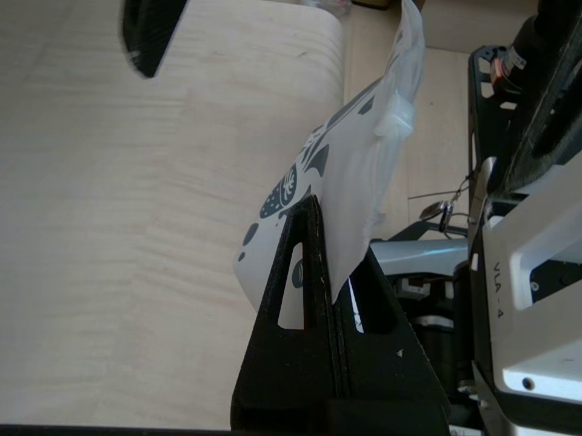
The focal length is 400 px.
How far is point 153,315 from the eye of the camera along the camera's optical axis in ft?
0.785

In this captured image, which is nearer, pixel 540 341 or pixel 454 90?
pixel 540 341

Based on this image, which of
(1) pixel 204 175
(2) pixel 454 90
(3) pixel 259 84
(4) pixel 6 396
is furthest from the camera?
(2) pixel 454 90

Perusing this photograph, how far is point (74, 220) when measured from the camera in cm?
26.5

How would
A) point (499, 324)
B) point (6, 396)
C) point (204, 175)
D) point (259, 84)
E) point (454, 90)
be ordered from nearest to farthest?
point (6, 396) → point (204, 175) → point (259, 84) → point (499, 324) → point (454, 90)

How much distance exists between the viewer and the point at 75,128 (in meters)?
0.299

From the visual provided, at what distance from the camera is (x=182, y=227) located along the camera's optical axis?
26.8 cm

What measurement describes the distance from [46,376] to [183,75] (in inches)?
9.64

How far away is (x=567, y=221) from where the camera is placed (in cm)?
35.5

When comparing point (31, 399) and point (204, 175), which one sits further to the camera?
point (204, 175)

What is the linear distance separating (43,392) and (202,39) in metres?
0.300

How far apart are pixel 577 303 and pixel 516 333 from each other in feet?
0.305

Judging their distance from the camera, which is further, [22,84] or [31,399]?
[22,84]

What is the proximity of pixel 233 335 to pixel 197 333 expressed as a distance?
22 mm

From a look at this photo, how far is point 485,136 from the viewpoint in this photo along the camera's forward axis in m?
0.542

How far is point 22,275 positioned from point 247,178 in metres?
0.160

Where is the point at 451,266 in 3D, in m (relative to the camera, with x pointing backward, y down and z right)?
(-0.824, 0.102, 0.337)

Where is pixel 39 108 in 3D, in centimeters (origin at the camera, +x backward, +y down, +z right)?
(-30.5, -8.7, -19.9)

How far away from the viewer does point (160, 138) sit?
0.987 ft

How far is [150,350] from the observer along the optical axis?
0.752 ft

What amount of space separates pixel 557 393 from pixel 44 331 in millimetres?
462

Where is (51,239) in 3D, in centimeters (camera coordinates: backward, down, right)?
(-25.8, 1.4, -16.0)

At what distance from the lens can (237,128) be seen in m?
0.311
